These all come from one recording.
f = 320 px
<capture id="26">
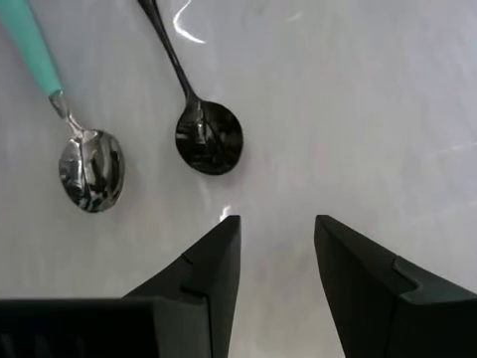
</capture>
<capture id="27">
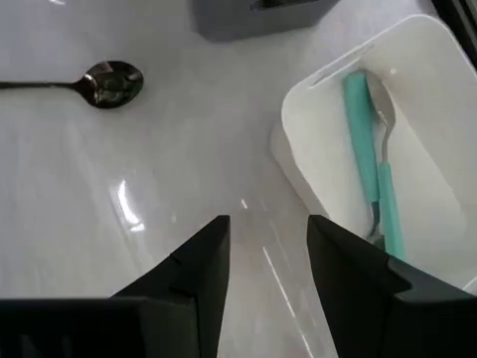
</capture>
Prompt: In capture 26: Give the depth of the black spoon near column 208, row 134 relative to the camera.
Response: 6.9 inches

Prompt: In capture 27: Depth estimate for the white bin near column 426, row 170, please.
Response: 11.5 inches

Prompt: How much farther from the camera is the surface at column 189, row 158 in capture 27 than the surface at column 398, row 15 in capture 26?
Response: 2.8 inches

